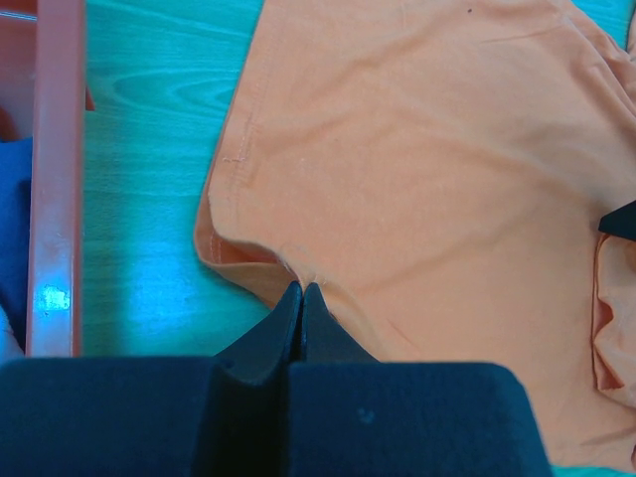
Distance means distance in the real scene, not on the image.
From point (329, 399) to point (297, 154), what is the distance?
0.733ft

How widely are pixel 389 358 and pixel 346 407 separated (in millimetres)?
217

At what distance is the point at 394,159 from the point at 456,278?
9.3 centimetres

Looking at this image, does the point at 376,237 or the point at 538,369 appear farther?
the point at 538,369

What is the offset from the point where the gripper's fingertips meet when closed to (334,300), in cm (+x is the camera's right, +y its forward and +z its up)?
(1.4, 6.7, -1.3)

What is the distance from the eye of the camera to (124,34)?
228 mm

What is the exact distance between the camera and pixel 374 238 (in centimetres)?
25.1

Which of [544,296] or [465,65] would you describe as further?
[465,65]

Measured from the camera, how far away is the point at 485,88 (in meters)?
0.317

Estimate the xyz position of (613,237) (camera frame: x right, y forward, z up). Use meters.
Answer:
(0.252, 0.330, 0.005)

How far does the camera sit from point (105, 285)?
0.196 m

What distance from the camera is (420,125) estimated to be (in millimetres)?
282

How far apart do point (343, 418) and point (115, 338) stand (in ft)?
0.641

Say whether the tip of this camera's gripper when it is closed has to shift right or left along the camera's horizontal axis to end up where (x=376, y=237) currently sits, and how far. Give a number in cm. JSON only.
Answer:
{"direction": "right", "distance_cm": 4.2}

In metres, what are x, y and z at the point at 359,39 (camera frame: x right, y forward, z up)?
(0.028, 0.279, 0.147)

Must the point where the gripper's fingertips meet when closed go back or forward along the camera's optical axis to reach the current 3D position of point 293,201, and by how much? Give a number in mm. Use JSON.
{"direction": "forward", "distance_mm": 88}

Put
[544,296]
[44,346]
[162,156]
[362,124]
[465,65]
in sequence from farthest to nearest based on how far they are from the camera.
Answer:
[465,65] → [544,296] → [362,124] → [162,156] → [44,346]

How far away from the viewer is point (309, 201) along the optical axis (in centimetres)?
24.1

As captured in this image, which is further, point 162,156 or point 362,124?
point 362,124

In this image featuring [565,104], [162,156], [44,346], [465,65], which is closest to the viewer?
[44,346]

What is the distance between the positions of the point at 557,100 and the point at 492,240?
16.5 centimetres

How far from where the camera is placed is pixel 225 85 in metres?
0.243

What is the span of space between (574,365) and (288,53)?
1.001 ft

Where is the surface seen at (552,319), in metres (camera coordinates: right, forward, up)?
(0.174, 0.289, -0.057)

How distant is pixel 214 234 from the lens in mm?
212

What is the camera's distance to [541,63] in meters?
0.350

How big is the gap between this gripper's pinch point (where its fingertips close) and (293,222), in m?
0.091
